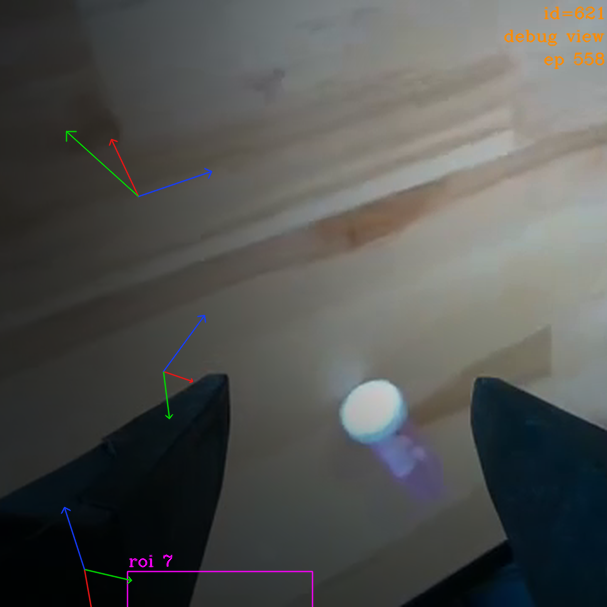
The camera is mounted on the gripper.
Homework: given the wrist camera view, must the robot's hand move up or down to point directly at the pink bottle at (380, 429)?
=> down
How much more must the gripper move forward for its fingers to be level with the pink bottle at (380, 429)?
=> approximately 11.5 cm
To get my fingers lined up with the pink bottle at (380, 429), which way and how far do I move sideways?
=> right: 2.0 cm
